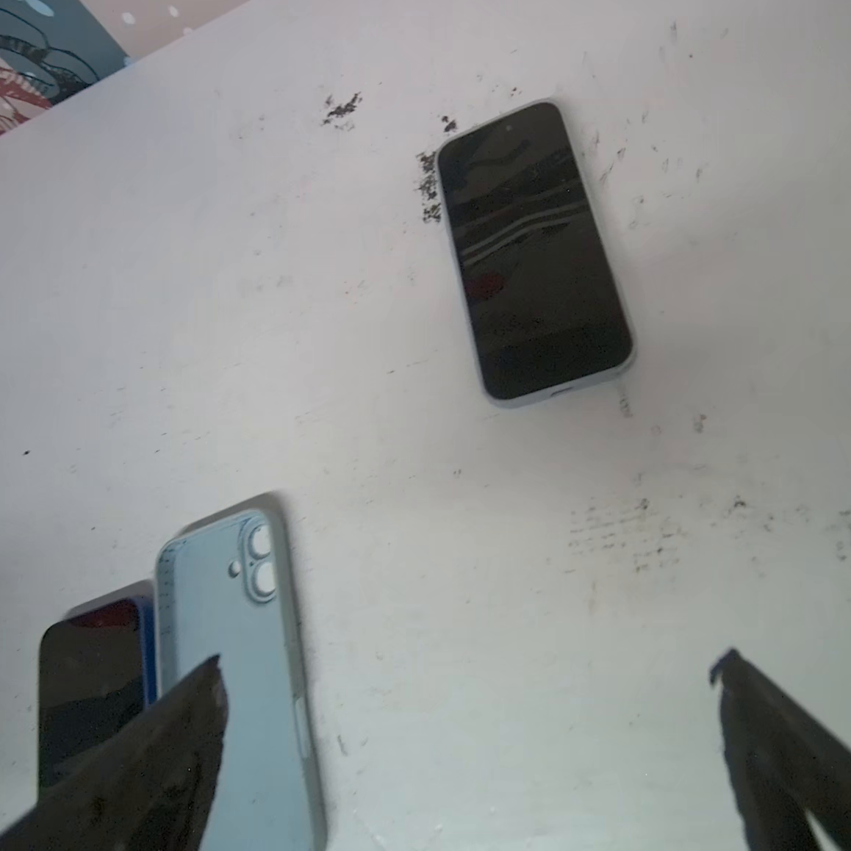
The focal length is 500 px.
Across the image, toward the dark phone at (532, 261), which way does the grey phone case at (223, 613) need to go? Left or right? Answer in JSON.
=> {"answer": "right"}
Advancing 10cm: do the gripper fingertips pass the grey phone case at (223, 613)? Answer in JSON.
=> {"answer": false}
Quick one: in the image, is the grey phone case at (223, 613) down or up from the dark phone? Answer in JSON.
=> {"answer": "down"}
